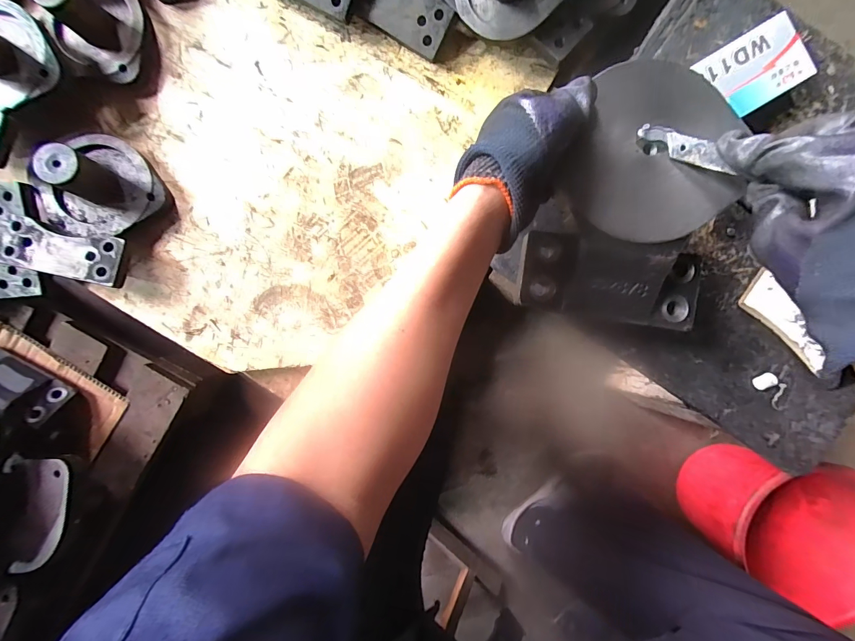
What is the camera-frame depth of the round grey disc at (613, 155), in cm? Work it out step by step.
Edge pixels: (561, 184), (745, 184)
Actual span across the view: about 13.3 cm
Apparent span = 745 - 561 = 184 px
Focal length: about 370 px
Distance from the camera = focal length * actual span / apparent span = 370 * 13.3 / 184 = 26.7 cm
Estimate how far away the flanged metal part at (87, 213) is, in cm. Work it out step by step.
Edge pixels: (31, 183), (164, 183)
Actual span across the view: about 15.8 cm
Apparent span = 164 - 31 = 133 px
Distance from the camera = focal length * actual span / apparent span = 370 * 15.8 / 133 = 44.0 cm
